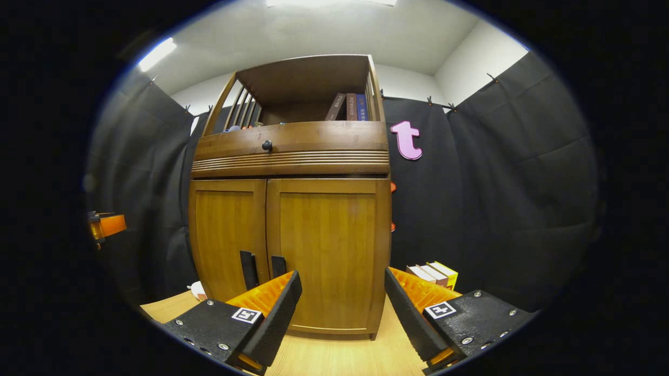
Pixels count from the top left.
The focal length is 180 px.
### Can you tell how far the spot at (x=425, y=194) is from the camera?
94.1 cm

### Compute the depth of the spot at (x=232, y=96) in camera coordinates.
140.8 cm

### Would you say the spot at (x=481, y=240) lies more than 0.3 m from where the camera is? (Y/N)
Y

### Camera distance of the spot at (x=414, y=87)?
176.1 cm

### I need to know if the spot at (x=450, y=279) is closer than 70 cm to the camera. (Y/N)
Y

